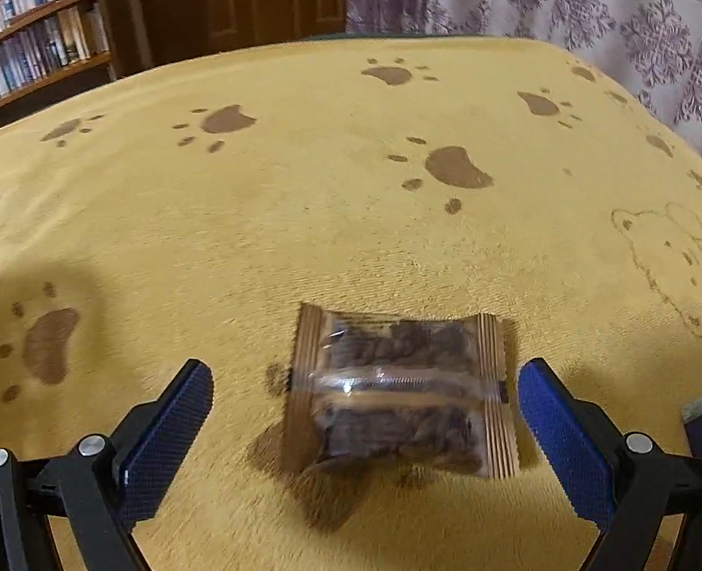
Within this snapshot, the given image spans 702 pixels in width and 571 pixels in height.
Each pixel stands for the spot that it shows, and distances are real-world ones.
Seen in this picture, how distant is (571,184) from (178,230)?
241mm

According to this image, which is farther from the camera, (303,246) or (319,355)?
(303,246)

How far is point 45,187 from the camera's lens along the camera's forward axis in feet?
0.708

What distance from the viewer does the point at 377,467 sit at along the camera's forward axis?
0.128 metres

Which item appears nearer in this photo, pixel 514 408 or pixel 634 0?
pixel 514 408

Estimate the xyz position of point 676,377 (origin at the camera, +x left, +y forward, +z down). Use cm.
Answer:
(-15.8, 13.7, 4.9)

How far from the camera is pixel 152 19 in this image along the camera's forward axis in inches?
42.70

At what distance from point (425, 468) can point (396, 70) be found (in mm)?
317

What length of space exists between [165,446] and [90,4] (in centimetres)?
147.8

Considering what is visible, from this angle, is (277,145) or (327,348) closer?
(327,348)

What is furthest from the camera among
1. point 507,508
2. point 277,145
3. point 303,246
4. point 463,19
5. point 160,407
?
point 463,19

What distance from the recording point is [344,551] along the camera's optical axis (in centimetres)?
10.9

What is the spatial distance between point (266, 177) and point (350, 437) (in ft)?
0.514

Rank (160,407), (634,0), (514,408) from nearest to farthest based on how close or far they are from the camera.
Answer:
(160,407)
(514,408)
(634,0)

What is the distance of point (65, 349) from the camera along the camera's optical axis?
149 mm

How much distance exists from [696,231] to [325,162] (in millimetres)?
268

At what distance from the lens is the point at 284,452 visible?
124 millimetres

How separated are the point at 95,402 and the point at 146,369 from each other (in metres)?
0.030

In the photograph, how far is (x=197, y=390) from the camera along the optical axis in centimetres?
10.4

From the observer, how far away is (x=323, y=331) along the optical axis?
0.146m

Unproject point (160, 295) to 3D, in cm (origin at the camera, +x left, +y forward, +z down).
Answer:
(9.1, 17.0, 0.6)

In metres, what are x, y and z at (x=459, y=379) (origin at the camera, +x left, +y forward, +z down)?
(-0.038, 0.131, 0.034)

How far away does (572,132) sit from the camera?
258 millimetres
